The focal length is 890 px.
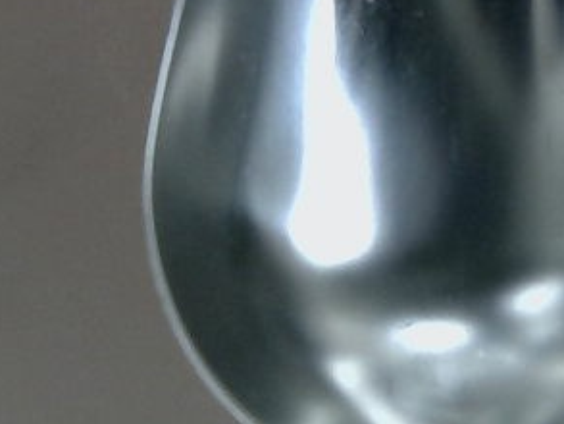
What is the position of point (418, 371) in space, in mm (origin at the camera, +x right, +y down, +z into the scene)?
(23, 27, 150)

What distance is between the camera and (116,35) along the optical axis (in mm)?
357

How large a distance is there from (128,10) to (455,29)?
0.214m

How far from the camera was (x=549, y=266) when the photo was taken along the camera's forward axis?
0.157m

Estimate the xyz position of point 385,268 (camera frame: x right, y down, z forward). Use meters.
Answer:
(0.019, 0.010, 0.159)

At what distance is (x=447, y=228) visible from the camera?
0.160 metres

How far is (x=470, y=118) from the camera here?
0.164 metres

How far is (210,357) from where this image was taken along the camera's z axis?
0.158 metres

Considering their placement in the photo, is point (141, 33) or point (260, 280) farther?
point (141, 33)

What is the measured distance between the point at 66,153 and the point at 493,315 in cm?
24.7

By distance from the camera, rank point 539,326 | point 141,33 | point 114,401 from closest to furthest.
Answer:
1. point 539,326
2. point 141,33
3. point 114,401

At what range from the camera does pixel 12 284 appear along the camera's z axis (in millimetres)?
373

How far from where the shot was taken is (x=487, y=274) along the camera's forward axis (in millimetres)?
157

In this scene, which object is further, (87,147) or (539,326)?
(87,147)

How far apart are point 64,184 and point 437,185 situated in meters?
0.234

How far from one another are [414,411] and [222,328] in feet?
0.123

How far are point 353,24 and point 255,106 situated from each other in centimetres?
2.5

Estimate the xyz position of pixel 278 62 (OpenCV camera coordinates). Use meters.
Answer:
(-0.001, -0.029, 0.173)

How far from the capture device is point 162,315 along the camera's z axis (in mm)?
380

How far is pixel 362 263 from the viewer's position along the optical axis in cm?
16.0

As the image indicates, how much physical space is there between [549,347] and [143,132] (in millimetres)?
243

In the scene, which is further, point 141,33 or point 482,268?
point 141,33

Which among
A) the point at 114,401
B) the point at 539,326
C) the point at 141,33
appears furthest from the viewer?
the point at 114,401
